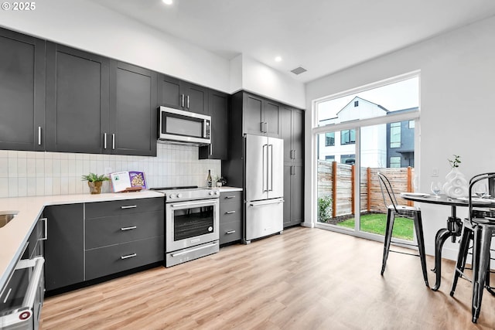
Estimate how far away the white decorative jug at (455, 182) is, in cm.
249.0
